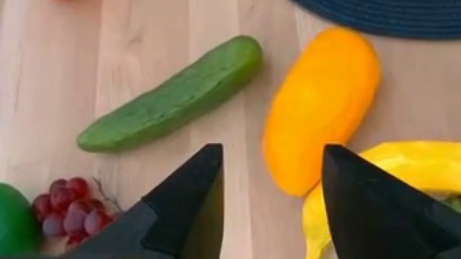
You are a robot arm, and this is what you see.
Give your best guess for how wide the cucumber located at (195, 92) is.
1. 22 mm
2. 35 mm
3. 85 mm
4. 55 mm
2. 35 mm
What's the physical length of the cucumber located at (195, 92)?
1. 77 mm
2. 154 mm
2. 154 mm
